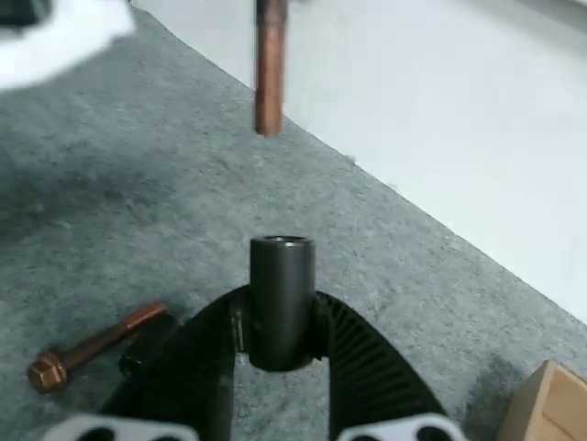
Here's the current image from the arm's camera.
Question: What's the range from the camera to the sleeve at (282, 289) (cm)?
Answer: The camera is 12 cm from the sleeve at (282, 289).

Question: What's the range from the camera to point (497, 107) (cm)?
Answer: The camera is 40 cm from point (497, 107).

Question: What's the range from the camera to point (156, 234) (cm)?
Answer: The camera is 29 cm from point (156, 234).

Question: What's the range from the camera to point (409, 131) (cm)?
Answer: The camera is 46 cm from point (409, 131).

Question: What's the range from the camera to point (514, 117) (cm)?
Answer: The camera is 40 cm from point (514, 117).

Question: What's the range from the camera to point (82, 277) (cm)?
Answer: The camera is 24 cm from point (82, 277).

